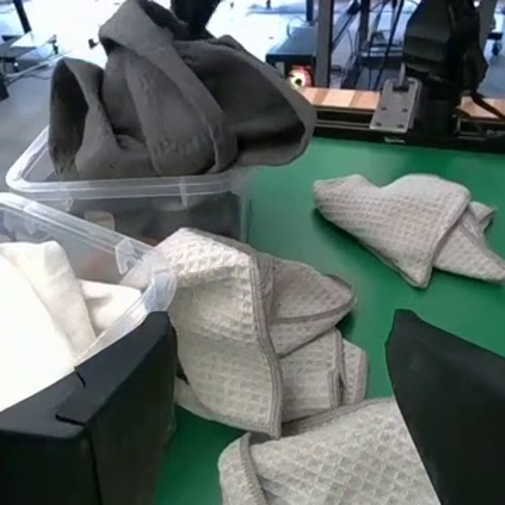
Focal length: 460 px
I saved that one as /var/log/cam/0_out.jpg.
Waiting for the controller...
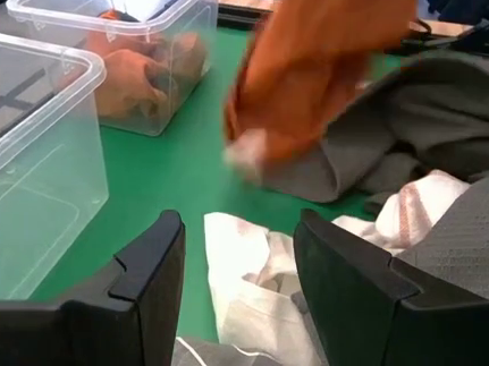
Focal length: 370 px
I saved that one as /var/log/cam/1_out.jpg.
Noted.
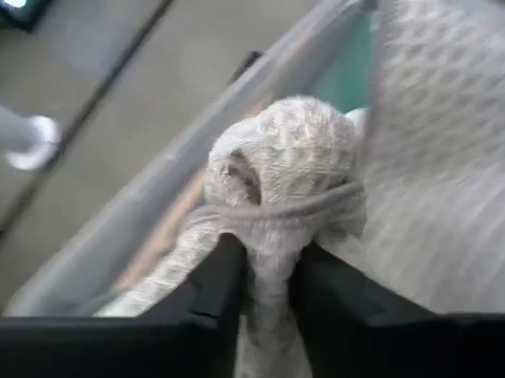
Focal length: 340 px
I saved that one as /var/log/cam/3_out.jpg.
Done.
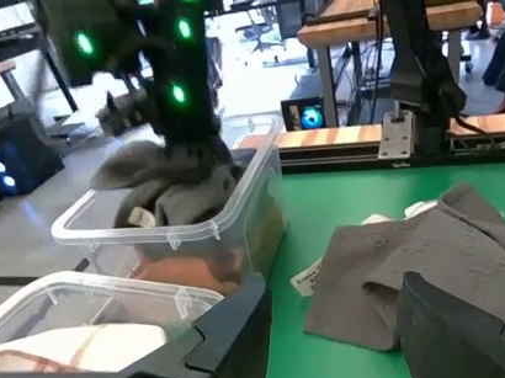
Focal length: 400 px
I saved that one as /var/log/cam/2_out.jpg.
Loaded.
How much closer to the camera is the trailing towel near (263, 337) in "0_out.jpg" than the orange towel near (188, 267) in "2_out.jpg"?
108 mm

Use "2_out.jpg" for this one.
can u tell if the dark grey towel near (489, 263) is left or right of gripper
Right

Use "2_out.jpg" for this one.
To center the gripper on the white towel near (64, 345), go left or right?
Left

